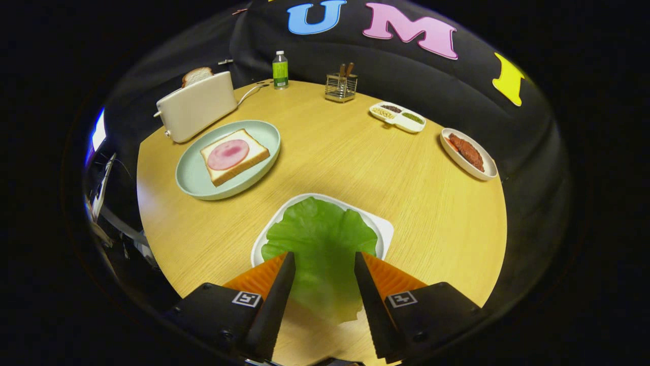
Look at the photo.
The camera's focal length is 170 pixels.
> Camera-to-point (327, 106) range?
43.6 centimetres
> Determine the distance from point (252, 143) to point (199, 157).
13.0 centimetres
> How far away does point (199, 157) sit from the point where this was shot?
25.6 centimetres
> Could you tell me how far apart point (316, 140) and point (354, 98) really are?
31.7 centimetres
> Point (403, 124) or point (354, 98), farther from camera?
point (354, 98)
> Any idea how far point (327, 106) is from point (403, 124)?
22.6 centimetres
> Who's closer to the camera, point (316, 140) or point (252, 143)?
point (252, 143)
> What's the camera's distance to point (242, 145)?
25.5 centimetres
